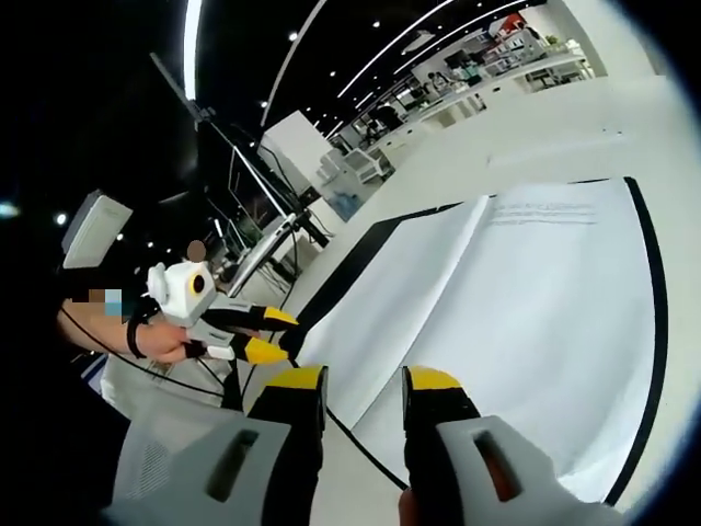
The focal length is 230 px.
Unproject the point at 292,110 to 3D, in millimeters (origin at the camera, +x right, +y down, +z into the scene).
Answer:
(-1477, -3479, 4086)

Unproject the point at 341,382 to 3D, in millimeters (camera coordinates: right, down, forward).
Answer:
(-18, 113, 207)

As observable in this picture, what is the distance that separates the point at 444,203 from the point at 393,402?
30.8 centimetres

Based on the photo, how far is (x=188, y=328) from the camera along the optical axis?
219 mm

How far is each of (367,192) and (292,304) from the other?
335.2 cm

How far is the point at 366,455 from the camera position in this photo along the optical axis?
133mm

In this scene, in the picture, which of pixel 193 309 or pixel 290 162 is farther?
pixel 290 162

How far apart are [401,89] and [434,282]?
5.897 metres

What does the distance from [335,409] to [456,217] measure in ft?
0.871

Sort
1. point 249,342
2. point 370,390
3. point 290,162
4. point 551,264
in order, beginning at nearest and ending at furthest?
point 551,264
point 370,390
point 249,342
point 290,162

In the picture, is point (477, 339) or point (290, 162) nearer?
point (477, 339)

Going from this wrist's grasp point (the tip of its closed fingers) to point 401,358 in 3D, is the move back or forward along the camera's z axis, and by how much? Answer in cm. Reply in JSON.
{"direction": "forward", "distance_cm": 5.4}

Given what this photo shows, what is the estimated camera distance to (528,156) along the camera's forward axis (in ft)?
0.866

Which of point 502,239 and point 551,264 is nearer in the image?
point 551,264

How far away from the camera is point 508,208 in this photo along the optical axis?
20.5 centimetres

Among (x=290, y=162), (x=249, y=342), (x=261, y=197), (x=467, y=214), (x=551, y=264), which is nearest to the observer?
(x=551, y=264)

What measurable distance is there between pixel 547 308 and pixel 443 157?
1.815 ft

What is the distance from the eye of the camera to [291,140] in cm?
397.0

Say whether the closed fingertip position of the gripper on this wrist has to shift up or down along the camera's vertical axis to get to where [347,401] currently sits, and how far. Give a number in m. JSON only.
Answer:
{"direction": "down", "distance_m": 0.058}

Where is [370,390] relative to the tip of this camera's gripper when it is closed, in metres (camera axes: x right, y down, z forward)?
(0.005, 0.042, 0.050)

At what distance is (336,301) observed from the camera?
35.4 centimetres

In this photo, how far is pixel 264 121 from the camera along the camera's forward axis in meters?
3.662

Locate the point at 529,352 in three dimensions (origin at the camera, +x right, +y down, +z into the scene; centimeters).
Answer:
(10.3, 5.2, 10.6)

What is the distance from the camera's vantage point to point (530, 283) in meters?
0.138

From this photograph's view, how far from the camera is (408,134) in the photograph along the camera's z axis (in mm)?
2270

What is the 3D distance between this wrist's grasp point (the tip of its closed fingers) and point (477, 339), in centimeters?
8.1

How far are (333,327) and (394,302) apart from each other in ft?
0.330
